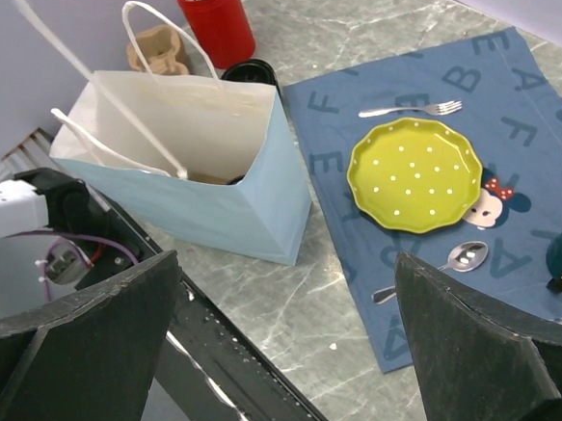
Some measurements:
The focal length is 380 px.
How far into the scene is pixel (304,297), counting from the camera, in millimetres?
546 millimetres
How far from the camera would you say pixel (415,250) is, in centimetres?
53.4 centimetres
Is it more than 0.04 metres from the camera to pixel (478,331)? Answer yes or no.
yes
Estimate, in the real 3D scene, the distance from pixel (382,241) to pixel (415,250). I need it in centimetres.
4.9 centimetres
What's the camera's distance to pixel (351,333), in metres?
0.512 metres
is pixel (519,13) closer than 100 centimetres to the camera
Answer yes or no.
yes
